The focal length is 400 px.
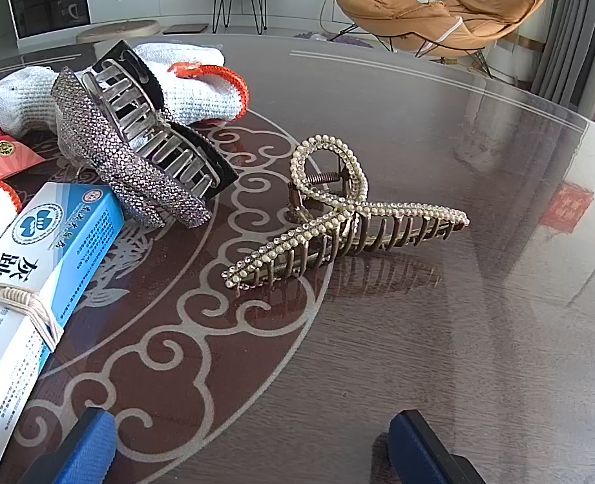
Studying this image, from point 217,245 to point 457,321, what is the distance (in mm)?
106

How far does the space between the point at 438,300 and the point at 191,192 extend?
11.2cm

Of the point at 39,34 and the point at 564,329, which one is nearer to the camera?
the point at 564,329

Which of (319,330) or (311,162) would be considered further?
(311,162)

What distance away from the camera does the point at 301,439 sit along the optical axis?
0.111 metres

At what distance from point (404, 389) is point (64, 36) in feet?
11.182

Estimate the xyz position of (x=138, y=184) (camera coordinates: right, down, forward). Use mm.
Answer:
(-63, -25, 150)

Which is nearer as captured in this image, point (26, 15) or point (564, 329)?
point (564, 329)

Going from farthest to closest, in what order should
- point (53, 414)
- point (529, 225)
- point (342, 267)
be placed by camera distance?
point (529, 225)
point (342, 267)
point (53, 414)

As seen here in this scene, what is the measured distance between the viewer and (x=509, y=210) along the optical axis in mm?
216

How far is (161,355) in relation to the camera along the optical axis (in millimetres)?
128

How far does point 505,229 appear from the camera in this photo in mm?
202

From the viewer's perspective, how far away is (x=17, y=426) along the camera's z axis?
10.0 centimetres

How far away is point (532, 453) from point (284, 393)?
0.312 feet

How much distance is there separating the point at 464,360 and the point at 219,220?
0.122 meters

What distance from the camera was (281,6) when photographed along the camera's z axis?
2.302 m

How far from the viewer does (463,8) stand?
1.629 metres

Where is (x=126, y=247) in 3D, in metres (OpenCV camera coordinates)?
(-0.075, 0.001, 0.165)

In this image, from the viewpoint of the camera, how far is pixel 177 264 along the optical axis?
6.29 inches

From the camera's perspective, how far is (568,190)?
0.253 meters

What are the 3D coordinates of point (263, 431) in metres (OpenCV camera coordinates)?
(-0.009, 0.058, 0.112)

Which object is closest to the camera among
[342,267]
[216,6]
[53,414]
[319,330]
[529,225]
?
[53,414]

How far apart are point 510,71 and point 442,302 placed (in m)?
2.666
